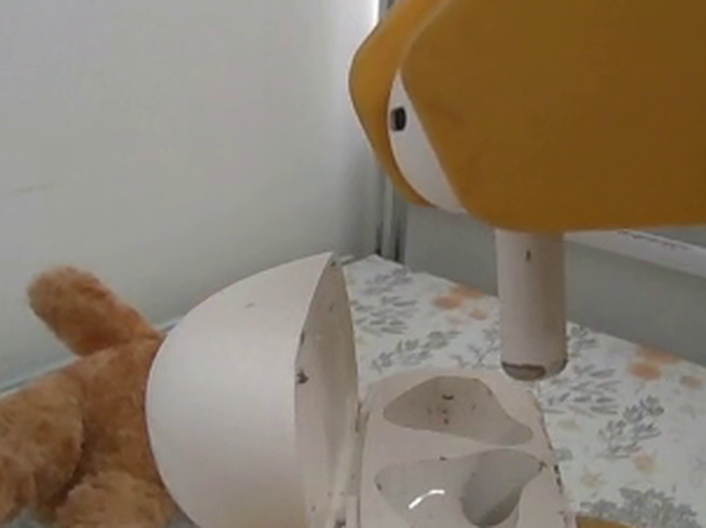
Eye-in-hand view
- Checking: how far is the point at (92, 47) from my camera right now?
1: 154.3 centimeters 2: 323.5 centimeters 3: 73.6 centimeters 4: 678.2 centimeters
- 3
- Report the depth value at the point at (487, 153).
1: 4.3 centimeters 2: 6.6 centimeters
- 2
- Distance of the point at (188, 106) relative to the point at (92, 47)?
1: 10.9 centimeters 2: 19.6 centimeters 3: 35.5 centimeters
- 1
- I'd like the distance from the camera to the point at (118, 185).
1: 36.9 centimeters 2: 79.2 centimeters 3: 170.2 centimeters
- 2
